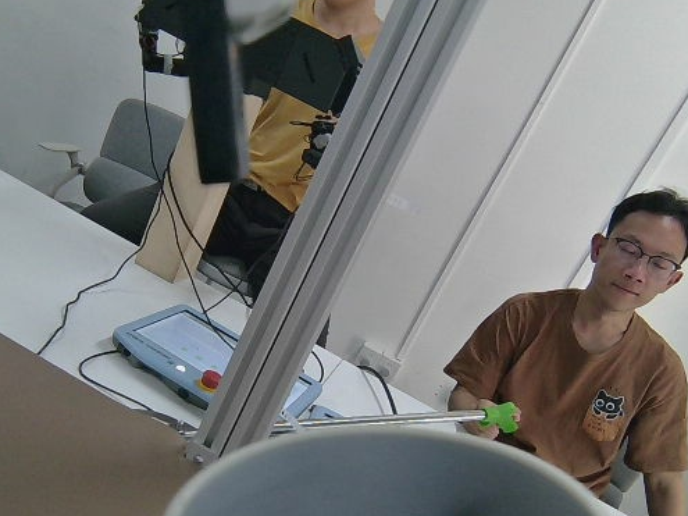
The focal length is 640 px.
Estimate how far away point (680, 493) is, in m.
1.50
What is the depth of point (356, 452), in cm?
15.4
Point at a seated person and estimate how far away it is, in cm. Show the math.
Position in the image: (577, 387)
Edges: (455, 356), (683, 366)
Span in the image = sqrt((683 - 455)^2 + (366 - 356)^2) = 228 px
True span ≈ 51.8 cm
Depth = focal length * true span / span in the image = 640 * 51.8 / 228 = 145.4 cm
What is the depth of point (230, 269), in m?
1.63
